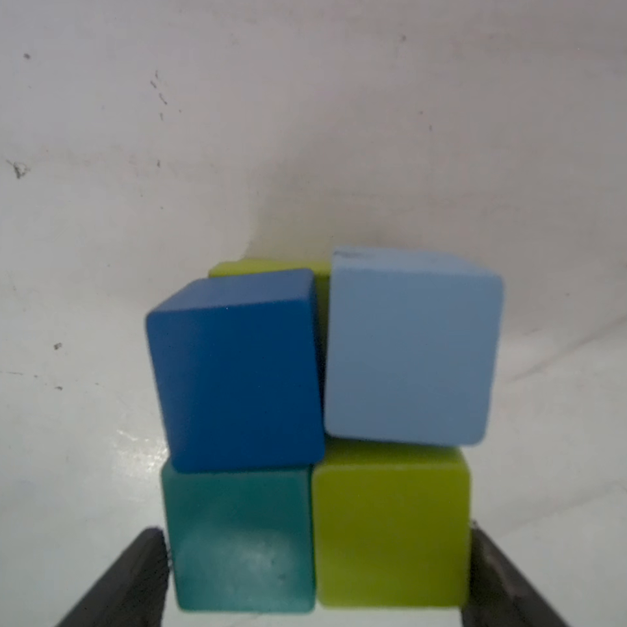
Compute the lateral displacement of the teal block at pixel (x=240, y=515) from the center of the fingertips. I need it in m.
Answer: Left by 0.013 m
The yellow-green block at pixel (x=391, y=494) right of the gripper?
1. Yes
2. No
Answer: 1.
